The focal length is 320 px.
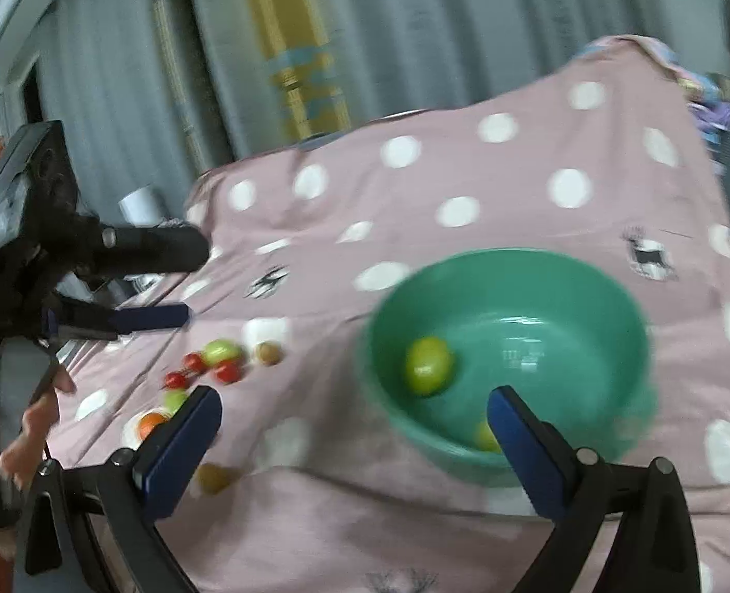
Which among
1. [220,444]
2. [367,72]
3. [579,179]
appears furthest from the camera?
[367,72]

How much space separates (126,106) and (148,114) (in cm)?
19.7

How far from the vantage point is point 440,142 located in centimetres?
55.1

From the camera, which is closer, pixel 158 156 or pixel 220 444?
pixel 220 444

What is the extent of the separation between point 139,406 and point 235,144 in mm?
1003

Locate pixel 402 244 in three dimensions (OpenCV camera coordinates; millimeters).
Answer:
(60, -83, 502)

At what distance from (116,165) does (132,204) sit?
0.39 meters

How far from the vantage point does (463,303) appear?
29.3cm

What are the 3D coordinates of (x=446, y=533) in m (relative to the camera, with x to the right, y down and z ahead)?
(0.044, 0.124, 0.129)

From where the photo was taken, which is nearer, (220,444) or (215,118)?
(220,444)

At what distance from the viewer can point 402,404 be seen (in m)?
0.23

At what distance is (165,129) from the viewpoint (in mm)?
1012

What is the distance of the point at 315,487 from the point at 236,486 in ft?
0.21

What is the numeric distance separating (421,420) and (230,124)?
3.772 feet

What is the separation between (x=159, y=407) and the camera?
1.029 ft

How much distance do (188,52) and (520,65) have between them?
1.22 m

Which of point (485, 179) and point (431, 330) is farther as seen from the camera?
point (485, 179)

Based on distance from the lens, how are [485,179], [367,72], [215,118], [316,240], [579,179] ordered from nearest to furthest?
[579,179], [485,179], [316,240], [367,72], [215,118]

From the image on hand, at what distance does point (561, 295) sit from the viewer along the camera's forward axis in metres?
0.24

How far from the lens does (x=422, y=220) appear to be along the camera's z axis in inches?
21.25

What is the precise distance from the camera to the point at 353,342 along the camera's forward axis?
300 millimetres

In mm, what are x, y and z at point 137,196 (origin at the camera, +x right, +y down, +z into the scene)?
(-967, -429, 1055)

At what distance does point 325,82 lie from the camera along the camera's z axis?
912 millimetres
